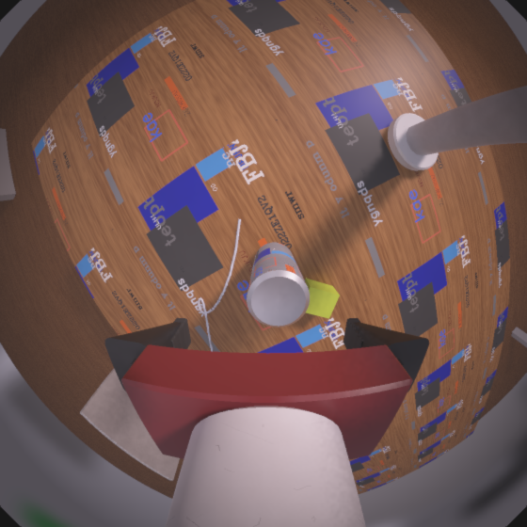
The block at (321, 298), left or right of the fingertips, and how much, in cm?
7.2 cm to the right.
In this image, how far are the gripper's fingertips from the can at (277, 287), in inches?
Approximately 1.8 in.
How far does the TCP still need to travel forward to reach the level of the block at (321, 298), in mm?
Approximately 143 mm.
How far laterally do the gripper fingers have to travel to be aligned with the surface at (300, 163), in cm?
4.4 cm to the right.
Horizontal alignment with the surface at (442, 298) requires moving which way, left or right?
Right.
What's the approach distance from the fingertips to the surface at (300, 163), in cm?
Approximately 17.4 cm.
